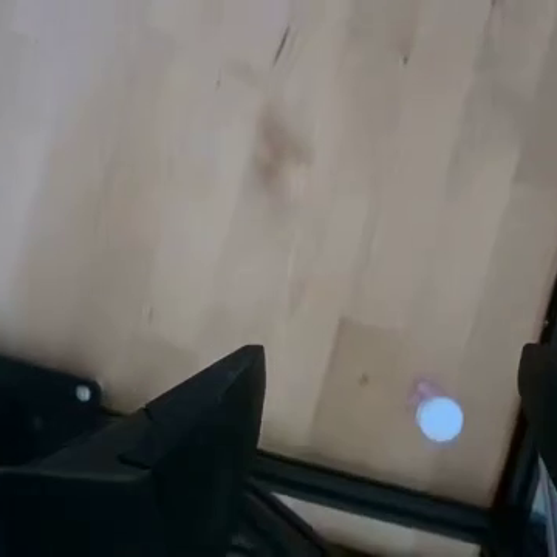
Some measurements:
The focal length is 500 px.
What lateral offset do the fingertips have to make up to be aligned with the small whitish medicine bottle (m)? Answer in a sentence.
My estimate is 0.049 m to the right.
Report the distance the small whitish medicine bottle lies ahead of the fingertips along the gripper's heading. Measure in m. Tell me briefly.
About 0.165 m.
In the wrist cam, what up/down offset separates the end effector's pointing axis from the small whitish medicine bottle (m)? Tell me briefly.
Should be 0.122 m down.
